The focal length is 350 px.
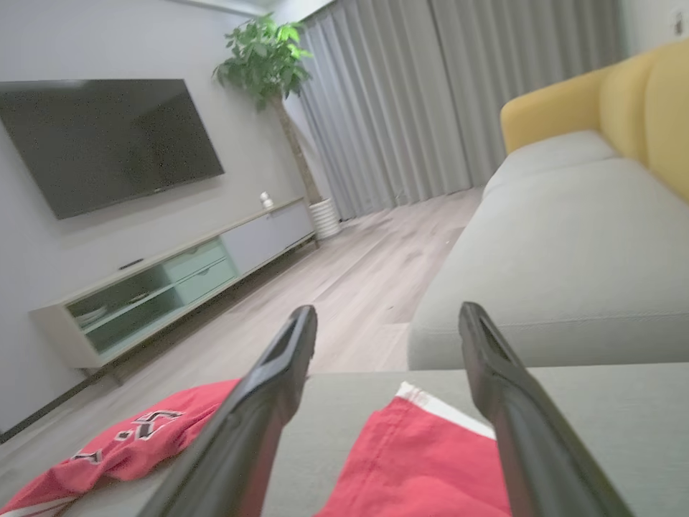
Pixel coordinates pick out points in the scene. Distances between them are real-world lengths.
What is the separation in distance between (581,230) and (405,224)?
7.854 feet

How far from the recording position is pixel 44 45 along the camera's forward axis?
7.235ft

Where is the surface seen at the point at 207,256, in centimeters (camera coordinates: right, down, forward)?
(-89.9, -0.6, 244.3)

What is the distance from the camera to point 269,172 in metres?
3.59

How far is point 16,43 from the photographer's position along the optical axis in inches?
82.38

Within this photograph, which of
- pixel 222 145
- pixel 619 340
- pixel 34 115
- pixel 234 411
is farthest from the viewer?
pixel 222 145

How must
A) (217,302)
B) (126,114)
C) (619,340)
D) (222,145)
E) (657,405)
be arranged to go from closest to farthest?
(657,405), (619,340), (126,114), (217,302), (222,145)

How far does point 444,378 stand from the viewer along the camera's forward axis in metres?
0.43

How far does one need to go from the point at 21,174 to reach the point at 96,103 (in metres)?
0.62

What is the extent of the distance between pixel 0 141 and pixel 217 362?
1610mm

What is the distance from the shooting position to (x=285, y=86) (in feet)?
11.17

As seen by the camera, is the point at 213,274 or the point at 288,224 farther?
the point at 288,224

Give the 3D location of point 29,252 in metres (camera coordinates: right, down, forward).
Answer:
(-1.648, -0.029, 1.987)

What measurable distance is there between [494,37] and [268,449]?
385.5cm

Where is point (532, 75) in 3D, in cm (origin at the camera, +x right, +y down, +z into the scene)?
(165.5, -162.0, 306.2)

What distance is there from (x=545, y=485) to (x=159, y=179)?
2.88 m

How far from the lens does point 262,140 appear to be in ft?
11.72

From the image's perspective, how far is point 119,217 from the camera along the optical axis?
2.40 meters

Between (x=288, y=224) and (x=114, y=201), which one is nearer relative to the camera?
(x=114, y=201)

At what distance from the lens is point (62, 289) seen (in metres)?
2.08

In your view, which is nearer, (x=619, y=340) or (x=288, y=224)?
(x=619, y=340)

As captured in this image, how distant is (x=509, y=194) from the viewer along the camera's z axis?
118.9 cm

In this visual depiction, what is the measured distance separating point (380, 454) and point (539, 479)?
0.23 metres
